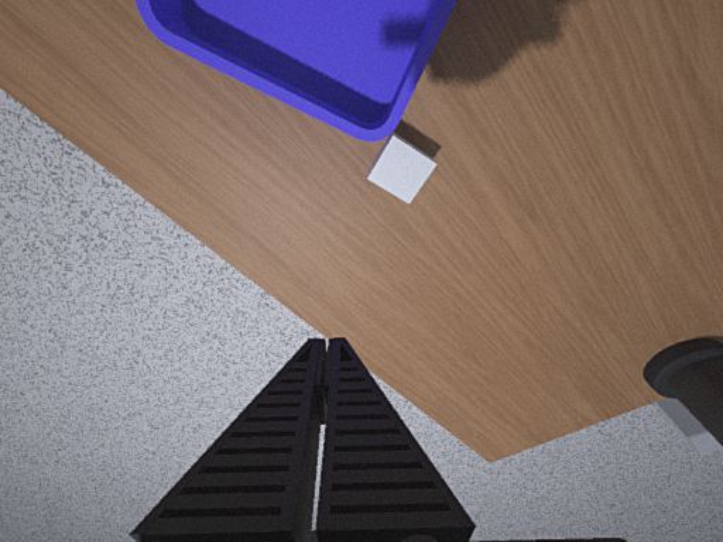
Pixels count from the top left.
### The block at pixel (x=400, y=168) from the surface at (x=161, y=267), distance?
(1) 64.6 centimeters
(2) 108.1 centimeters
(2)

### Give me the depth of the surface at (x=592, y=339).
(1) 18.9 centimeters
(2) 4.9 centimeters
(3) 37.1 centimeters
(4) 9.6 centimeters
(3)

### depth from camera for the surface at (x=541, y=81)
(1) 23.4 centimeters
(2) 13.9 centimeters
(1)

### I'm wondering how far the surface at (x=718, y=172) is from the surface at (x=541, y=81).
(1) 29.7 centimeters
(2) 7.0 centimeters
(3) 18.4 centimeters
(4) 11.3 centimeters
(3)

### Please determine how far apart the surface at (x=463, y=401) and the surface at (x=196, y=164) are.
(1) 85.1 centimeters
(2) 22.4 centimeters
(3) 11.5 centimeters
(4) 43.7 centimeters
(4)

### What's the depth to the surface at (x=196, y=164)?
(1) 12.5 centimeters
(2) 59.4 centimeters
(3) 27.2 centimeters
(4) 129.5 centimeters
(3)

### In terms of distance from the camera, does the surface at (x=463, y=401) exceed the surface at (x=718, y=172)?
(1) Yes
(2) No
(1)

